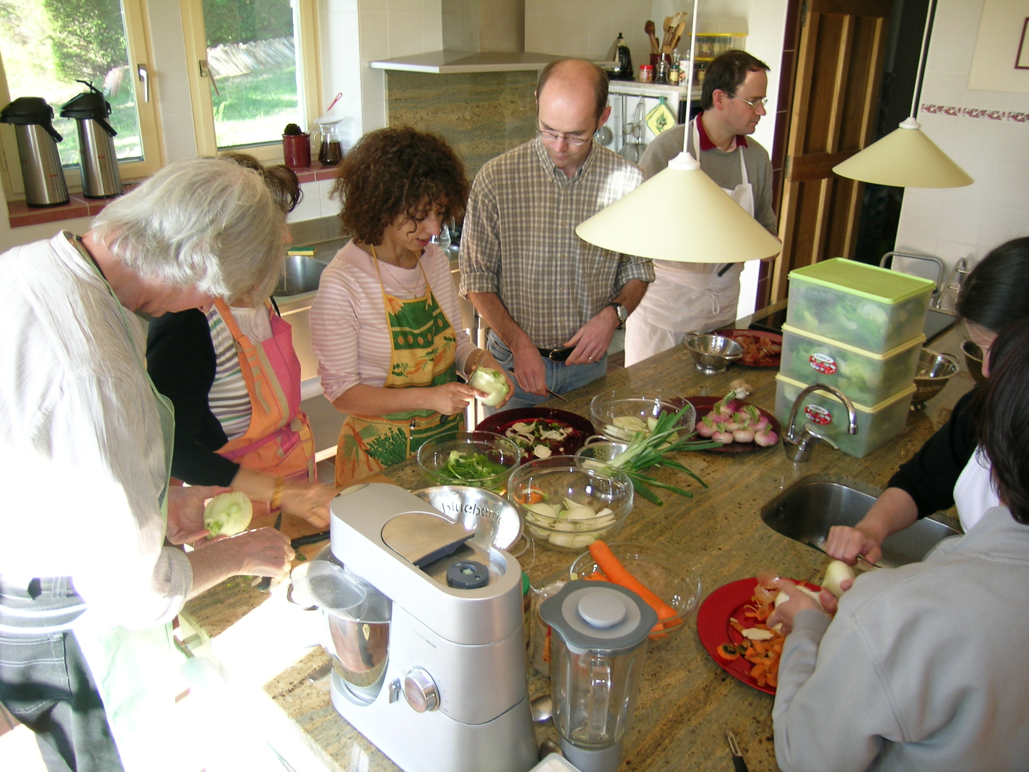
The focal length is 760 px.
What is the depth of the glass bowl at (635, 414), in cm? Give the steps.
Opposite edges: (590, 420), (694, 407)
Actual size: about 30.4 cm
Size in pixels = sqrt((694 - 590)^2 + (420 - 407)^2) = 105 px
Depth = focal length * actual size / size in pixels = 760 * 30.4 / 105 = 220.0 cm
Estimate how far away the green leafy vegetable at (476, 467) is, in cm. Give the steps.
Opposite edges: (443, 465), (505, 471)
Actual size: about 14.9 cm
Size in pixels = sqrt((505 - 443)^2 + (471 - 465)^2) = 62 px
Depth = focal length * actual size / size in pixels = 760 * 14.9 / 62 = 182.6 cm
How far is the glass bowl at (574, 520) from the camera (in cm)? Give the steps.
Opposite edges: (507, 499), (633, 499)
Actual size: about 28.4 cm
Size in pixels = 633 - 507 = 126 px
Depth = focal length * actual size / size in pixels = 760 * 28.4 / 126 = 171.3 cm
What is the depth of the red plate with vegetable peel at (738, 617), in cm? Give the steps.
Opposite edges: (754, 577), (763, 691)
Actual size: about 21.2 cm
Size in pixels = sqrt((763 - 754)^2 + (691 - 577)^2) = 114 px
Depth = focal length * actual size / size in pixels = 760 * 21.2 / 114 = 141.3 cm
